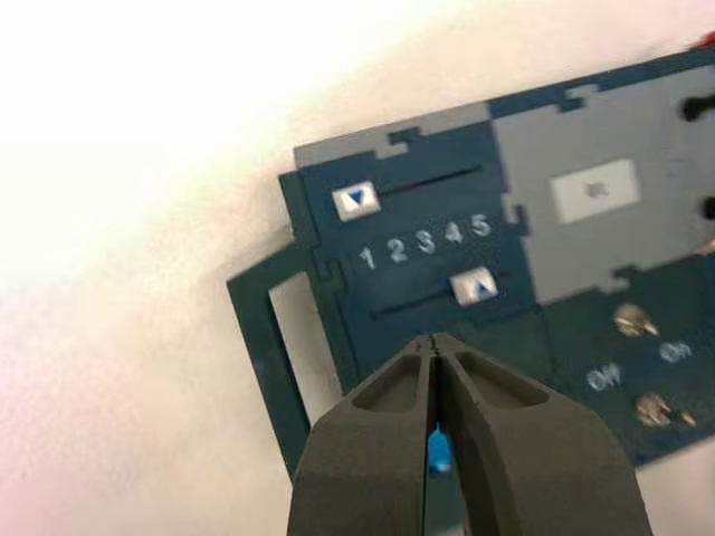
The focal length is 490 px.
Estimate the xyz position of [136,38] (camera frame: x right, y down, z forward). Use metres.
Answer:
(-0.132, -0.139, 0.304)

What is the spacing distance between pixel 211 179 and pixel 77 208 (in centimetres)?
8.0

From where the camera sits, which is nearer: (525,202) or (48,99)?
(525,202)

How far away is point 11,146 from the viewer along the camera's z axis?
301 millimetres

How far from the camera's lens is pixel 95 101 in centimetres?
30.4

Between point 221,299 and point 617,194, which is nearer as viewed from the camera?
point 617,194

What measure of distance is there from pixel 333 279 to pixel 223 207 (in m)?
0.12

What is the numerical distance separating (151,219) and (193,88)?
85 millimetres

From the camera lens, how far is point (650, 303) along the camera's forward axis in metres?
0.25

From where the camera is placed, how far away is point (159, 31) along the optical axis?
30.5cm

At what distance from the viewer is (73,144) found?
304mm

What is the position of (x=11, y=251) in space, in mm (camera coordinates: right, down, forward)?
(-203, -10, 303)

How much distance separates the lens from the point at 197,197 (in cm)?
31.2

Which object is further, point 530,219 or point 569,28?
point 569,28

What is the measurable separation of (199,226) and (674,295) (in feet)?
0.93

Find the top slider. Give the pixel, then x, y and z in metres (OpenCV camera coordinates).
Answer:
(355,202), at (0.000, -0.030, 0.220)

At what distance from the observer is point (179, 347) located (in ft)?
1.03

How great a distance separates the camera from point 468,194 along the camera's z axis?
0.24 metres
